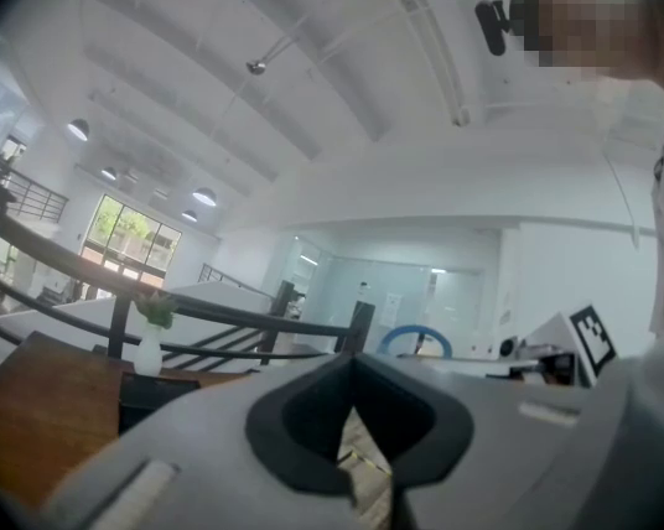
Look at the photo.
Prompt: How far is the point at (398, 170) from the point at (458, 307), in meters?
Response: My estimate is 2.737 meters.

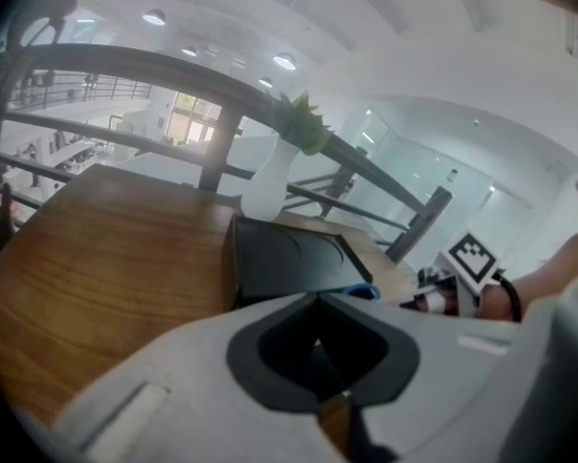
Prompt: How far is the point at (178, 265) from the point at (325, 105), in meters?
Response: My estimate is 4.673 meters.

